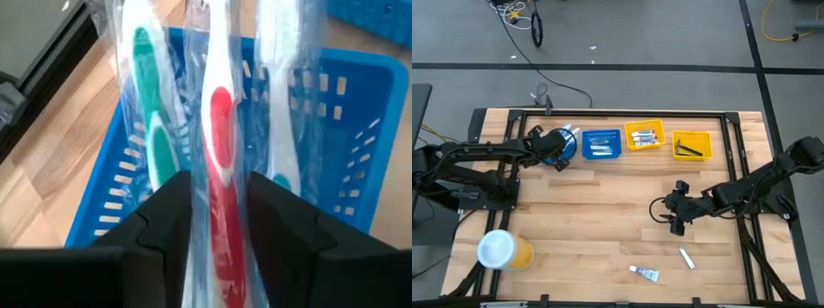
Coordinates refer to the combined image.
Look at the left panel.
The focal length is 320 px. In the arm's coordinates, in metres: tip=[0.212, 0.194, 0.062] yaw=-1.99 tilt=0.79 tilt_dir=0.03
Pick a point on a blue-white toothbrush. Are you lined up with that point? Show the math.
Blue-white toothbrush: at (282, 89)
Going straight down, the gripper lands at: (263, 209)
Offset right in the image ≈ 0.025 m
Offset up in the image ≈ 0.031 m
Image right, in the arm's axes = (cos(yaw), sin(yaw)) = (cos(-1.99), sin(-1.99)) = (-0.407, -0.913)
Image up, in the arm's axes = (-sin(yaw), cos(yaw)) = (0.913, -0.407)
Move = offset right × image right + offset up × image up = 0.025 × (-0.407, -0.913) + 0.031 × (0.913, -0.407) = (0.018, -0.035) m
Goal = tip + move = (0.212, 0.194) + (0.018, -0.035) = (0.230, 0.159) m
Distance to move = √(0.018² + (-0.035)²) = 0.039 m
Lined up (within 0.02 m)? 0.039 ≥ 0.02, so no
